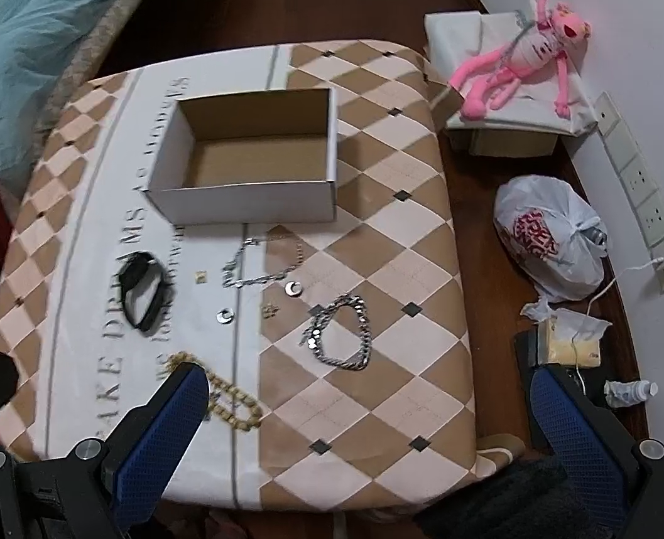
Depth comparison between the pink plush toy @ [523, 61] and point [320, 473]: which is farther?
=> It's the pink plush toy @ [523, 61].
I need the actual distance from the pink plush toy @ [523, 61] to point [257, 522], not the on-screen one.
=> About 1153 mm apart.
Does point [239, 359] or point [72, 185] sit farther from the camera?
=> Point [72, 185].
